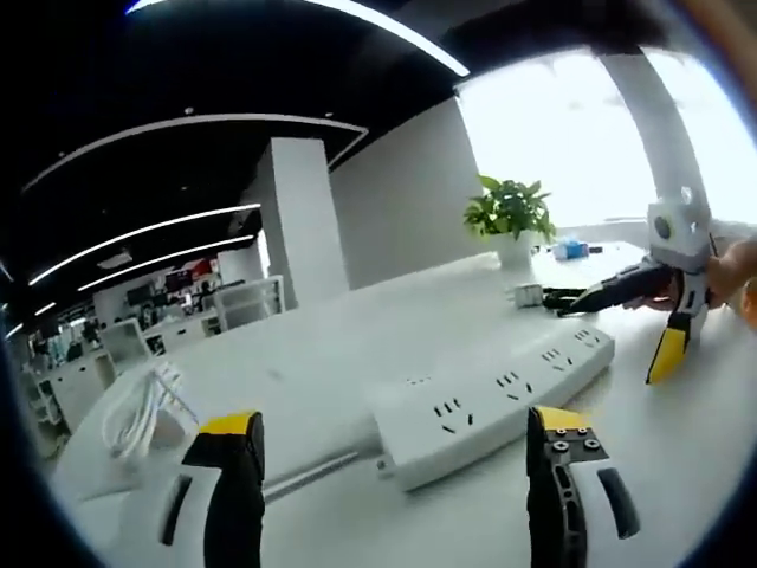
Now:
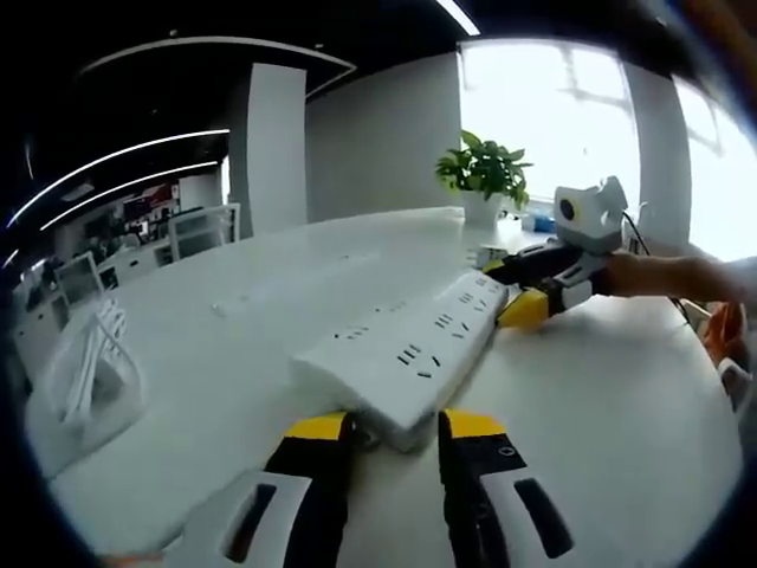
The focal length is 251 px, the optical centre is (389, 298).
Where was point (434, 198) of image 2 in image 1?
[466, 248]
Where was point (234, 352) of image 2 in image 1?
[300, 407]
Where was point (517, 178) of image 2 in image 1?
[540, 210]
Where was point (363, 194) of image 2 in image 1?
[399, 255]
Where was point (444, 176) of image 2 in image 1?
[473, 225]
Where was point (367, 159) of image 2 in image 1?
[396, 220]
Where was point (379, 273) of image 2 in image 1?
[427, 327]
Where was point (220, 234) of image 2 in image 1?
[265, 306]
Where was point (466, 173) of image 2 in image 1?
[492, 217]
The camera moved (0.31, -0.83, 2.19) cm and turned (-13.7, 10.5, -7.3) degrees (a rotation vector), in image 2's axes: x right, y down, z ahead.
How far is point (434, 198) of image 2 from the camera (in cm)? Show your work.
Same point in image 1: (466, 248)
Lens distortion: small
With the camera's turn undone = (466, 248) rotated by (13.7, -10.5, 7.3) degrees = (431, 193)
Shift in y = 193 - 198 = -5 px, too small to triangulate
Estimated depth: about 223.7 cm
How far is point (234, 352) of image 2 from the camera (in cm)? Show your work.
Same point in image 1: (300, 407)
Lens distortion: too large to triangulate
Estimated depth: about 18.2 cm
